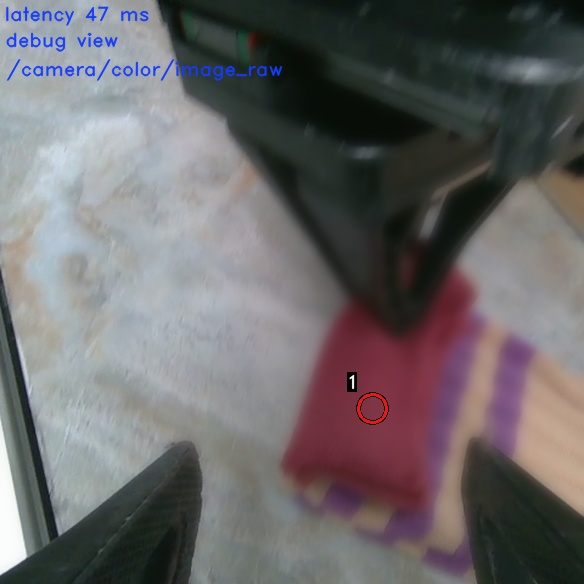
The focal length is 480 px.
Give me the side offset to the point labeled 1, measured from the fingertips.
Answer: 1.2 centimeters right
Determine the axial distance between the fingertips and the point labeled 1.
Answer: Approximately 3.4 centimeters
